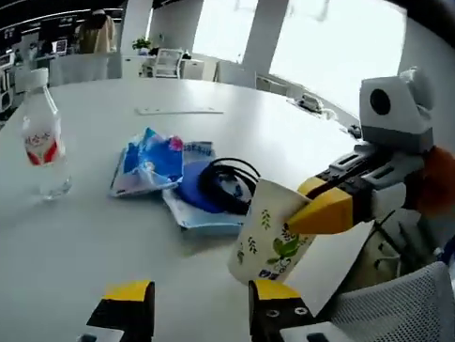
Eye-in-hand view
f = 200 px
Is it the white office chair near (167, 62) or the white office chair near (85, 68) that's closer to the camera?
The white office chair near (85, 68)

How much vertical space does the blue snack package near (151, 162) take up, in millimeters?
Approximately 44 millimeters

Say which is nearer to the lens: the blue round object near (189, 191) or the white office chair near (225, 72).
The blue round object

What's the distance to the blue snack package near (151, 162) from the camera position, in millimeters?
Approximately 288 millimeters

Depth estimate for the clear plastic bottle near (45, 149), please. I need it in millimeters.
Approximately 169 millimeters

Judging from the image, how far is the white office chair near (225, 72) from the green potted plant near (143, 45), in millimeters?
Approximately 2386 millimeters

